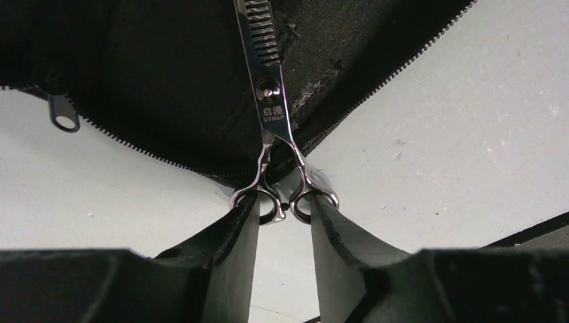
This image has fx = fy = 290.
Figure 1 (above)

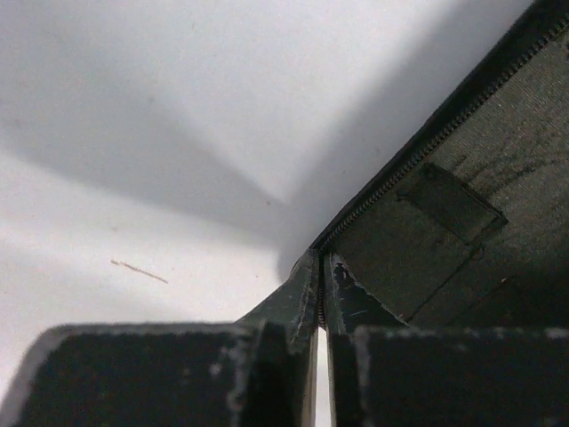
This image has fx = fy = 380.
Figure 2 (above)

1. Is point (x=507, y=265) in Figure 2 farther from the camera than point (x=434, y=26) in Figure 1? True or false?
True.
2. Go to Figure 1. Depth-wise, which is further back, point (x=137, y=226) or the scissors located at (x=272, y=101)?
Point (x=137, y=226).
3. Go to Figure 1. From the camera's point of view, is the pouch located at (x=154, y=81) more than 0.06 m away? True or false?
True.
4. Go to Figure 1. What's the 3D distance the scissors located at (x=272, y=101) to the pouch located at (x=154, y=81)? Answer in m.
0.047 m.
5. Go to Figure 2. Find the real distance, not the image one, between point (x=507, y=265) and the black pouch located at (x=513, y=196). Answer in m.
0.031 m.
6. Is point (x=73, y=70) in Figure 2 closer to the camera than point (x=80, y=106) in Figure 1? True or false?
False.
